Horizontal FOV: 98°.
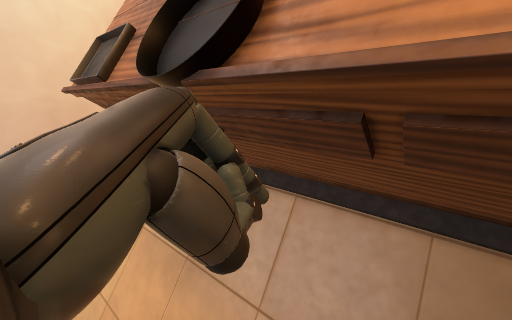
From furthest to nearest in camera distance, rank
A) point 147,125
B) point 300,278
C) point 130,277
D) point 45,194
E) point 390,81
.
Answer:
point 130,277 → point 300,278 → point 390,81 → point 147,125 → point 45,194

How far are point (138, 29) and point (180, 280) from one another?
1437 millimetres

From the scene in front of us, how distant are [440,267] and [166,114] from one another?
111.4cm

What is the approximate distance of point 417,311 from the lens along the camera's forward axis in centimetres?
82.2

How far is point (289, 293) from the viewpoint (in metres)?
1.071

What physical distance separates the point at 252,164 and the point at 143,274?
1153 millimetres

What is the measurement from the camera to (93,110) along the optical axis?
3194mm

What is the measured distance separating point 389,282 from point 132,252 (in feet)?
5.828

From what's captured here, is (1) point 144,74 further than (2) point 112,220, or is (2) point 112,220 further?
(1) point 144,74

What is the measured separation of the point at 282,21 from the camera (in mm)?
496

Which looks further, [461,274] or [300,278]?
[300,278]

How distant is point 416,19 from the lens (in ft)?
1.078

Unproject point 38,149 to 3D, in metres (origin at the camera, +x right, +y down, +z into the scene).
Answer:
(-0.060, -0.003, 0.062)

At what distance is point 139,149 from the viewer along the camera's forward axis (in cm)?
7.8

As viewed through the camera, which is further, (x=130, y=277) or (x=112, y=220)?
(x=130, y=277)

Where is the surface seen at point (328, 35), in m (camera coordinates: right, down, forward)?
(0.132, -0.226, 0.408)

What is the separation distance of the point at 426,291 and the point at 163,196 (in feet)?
3.625

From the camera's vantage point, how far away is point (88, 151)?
6.5 cm

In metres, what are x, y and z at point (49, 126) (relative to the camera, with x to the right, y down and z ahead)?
(-2.625, -0.426, 2.859)

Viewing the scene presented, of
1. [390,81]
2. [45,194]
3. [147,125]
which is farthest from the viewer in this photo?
[390,81]

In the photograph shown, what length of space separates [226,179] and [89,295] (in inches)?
3.76

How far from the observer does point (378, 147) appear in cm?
57.6

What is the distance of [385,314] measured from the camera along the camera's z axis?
86.5cm
